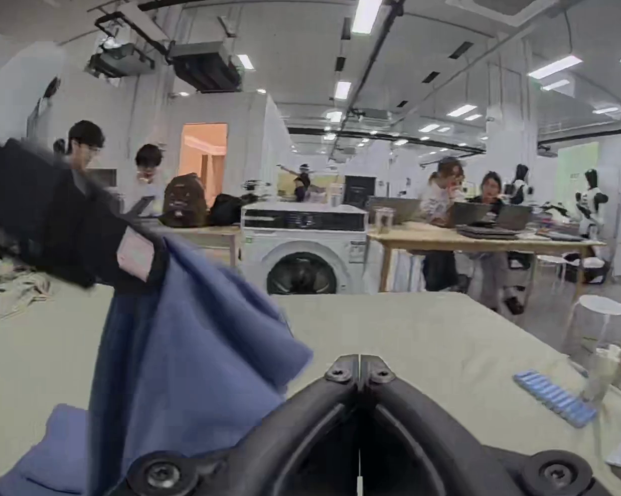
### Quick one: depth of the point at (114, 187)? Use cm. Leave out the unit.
468.5

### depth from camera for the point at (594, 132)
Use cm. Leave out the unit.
444.3

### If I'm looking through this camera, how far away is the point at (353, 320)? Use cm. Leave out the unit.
78.9

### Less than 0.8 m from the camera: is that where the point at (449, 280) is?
Nope.

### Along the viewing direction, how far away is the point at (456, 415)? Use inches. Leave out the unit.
15.3

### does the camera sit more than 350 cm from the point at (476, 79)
Yep.

